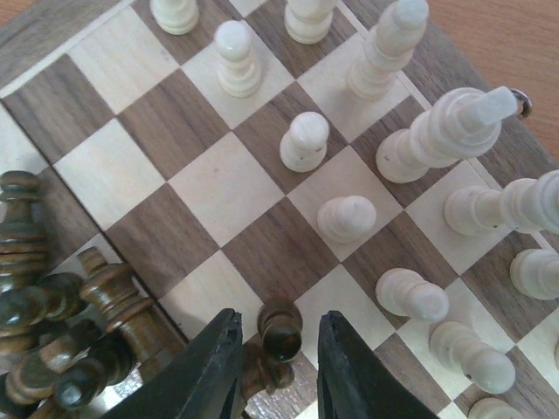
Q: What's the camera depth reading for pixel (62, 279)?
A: approximately 112 mm
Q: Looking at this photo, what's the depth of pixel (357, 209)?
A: approximately 95 mm
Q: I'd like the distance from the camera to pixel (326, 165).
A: approximately 123 mm
